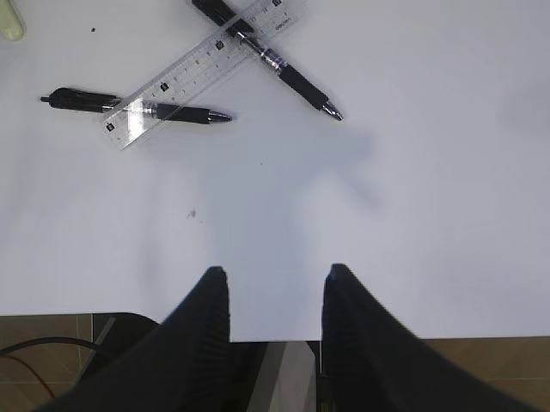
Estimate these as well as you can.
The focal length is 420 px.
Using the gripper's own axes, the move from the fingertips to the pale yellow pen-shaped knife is 195 mm to the left, 55 mm up and 254 mm forward.
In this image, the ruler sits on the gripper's left.
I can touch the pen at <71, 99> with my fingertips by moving 145 mm to the left, 4 mm up and 220 mm forward.
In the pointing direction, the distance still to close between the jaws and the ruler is 215 mm.
